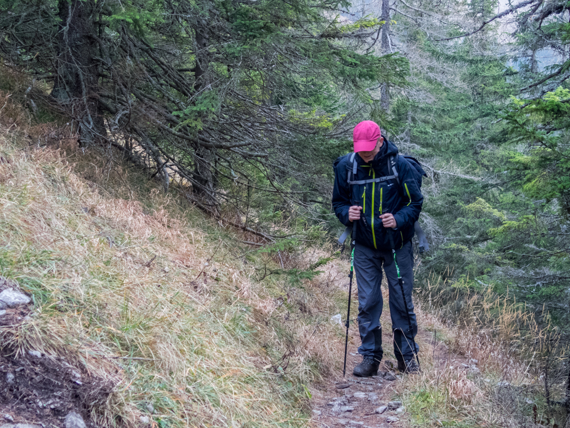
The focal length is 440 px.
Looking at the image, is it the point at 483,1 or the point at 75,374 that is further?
the point at 483,1

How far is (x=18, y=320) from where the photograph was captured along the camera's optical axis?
2689 mm

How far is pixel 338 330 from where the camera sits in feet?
19.1

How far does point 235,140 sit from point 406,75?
277 centimetres

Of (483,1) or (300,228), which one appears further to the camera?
(483,1)

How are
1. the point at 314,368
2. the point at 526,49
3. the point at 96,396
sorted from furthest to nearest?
the point at 526,49 > the point at 314,368 > the point at 96,396

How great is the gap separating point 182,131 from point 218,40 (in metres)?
1.44

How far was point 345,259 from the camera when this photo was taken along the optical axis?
12.9m

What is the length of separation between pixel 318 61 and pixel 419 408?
4.15 m

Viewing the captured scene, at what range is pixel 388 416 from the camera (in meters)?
3.65

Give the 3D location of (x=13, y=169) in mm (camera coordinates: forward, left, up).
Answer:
(4790, 2918, 474)

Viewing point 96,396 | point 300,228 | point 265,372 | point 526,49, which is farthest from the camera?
point 300,228

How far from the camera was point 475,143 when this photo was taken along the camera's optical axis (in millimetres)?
18663

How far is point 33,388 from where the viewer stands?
238 centimetres

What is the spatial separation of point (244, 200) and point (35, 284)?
4.55m

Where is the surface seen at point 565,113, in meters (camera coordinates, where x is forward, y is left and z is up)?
(3.61, -2.33, 0.83)

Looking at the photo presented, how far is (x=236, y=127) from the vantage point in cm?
709

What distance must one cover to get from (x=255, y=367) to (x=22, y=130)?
15.9 ft

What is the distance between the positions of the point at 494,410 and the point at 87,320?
3.03 metres

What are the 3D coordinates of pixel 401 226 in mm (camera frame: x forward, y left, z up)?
(4237, -1127, -121)

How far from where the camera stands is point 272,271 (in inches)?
219

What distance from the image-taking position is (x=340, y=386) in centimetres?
436
